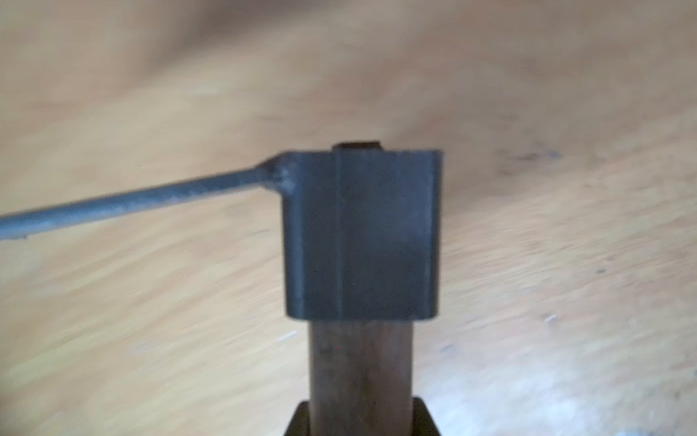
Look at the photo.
| straight-line distance the surface at <471, 425> to the surface at <582, 314> (inches) | 2.6 |
| more remote of the surface at <348, 96> and the surface at <59, 63> | surface at <59, 63> |
| the surface at <471, 425> camera distance (inches) | 5.9 |
